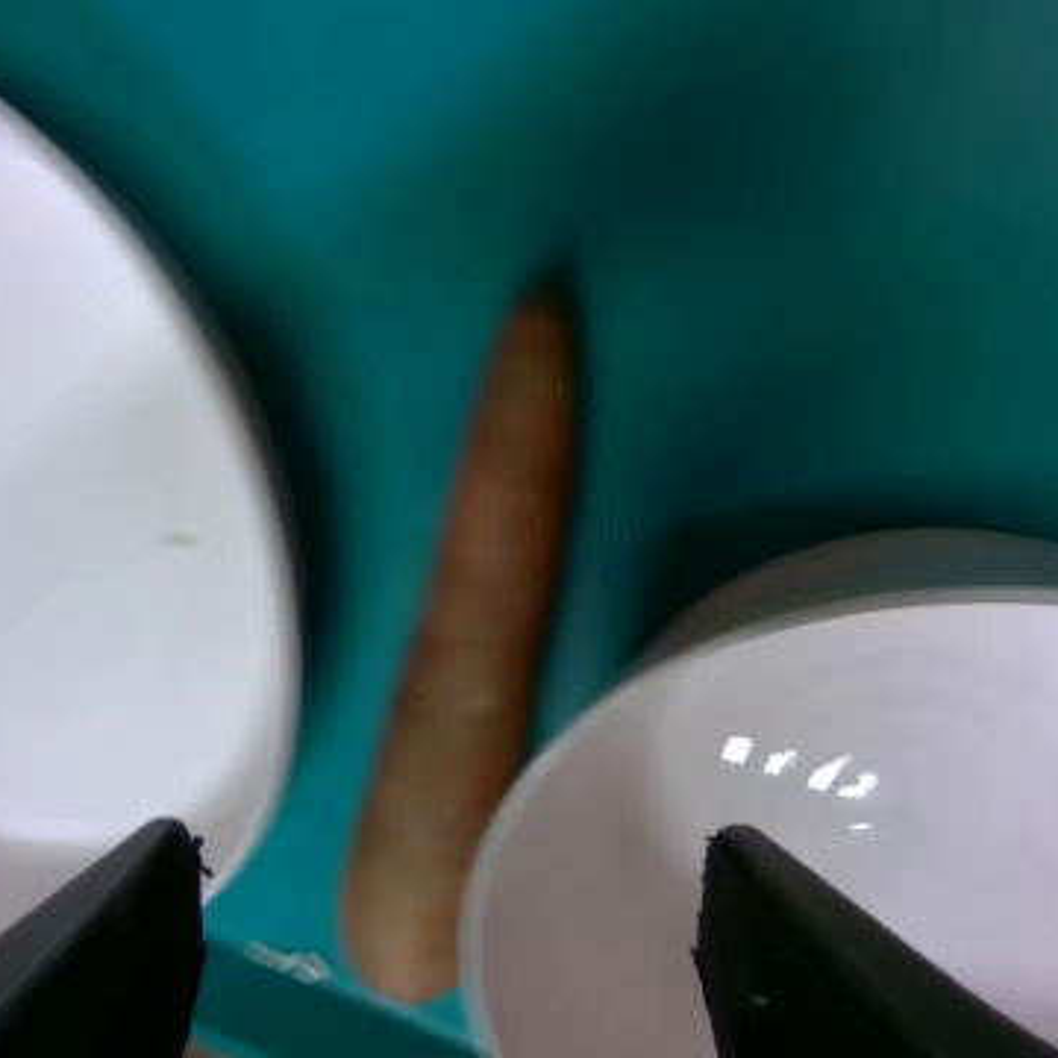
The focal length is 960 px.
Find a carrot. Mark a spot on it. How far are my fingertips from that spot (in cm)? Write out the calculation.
Where the fingertips would meet: pixel (445, 875), depth ≈ 9.5 cm
Carrot: pixel (465, 692), depth ≈ 14.4 cm
Ahead = object depth - fingertip depth = 14.4 - 9.5 = 4.9 cm
Right of the fingertips ≈ 0.3 cm
Down from the fingertips ≈ -1.0 cm
Straight-line distance = sqrt(ahead^2 + right^2 + down^2) = sqrt(4.9^2 + 0.3^2 + (-1.0)^2) = 5.0 cm
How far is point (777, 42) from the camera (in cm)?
12.1
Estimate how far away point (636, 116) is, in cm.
12.9
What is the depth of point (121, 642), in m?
0.19
